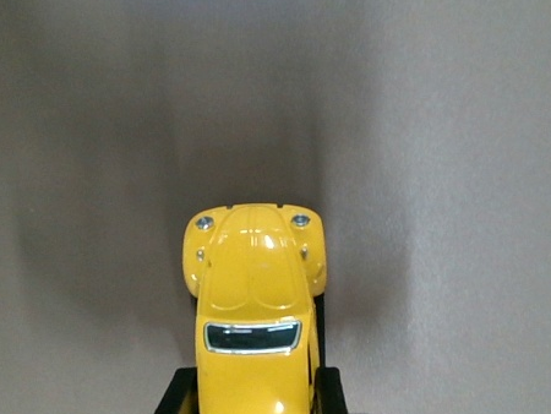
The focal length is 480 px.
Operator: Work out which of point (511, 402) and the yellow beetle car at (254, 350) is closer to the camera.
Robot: the yellow beetle car at (254, 350)
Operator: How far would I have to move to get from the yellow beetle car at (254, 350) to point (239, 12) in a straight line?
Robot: 108 millimeters
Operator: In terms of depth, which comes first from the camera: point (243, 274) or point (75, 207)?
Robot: point (243, 274)
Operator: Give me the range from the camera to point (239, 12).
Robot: 157 millimeters
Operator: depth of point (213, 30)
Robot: 158 millimeters
